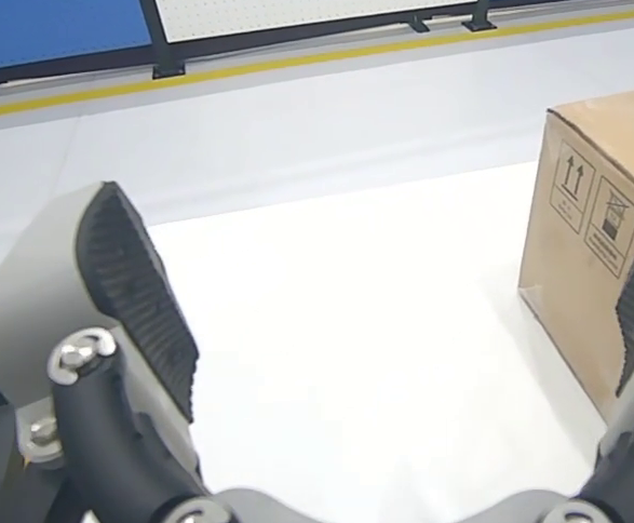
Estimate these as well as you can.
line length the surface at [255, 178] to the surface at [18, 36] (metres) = 1.27
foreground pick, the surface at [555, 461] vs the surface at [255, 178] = surface at [555, 461]
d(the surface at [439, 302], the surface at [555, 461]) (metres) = 0.14
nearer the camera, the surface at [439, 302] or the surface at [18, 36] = surface at [439, 302]
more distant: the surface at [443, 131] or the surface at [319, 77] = surface at [319, 77]
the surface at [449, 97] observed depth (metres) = 1.90
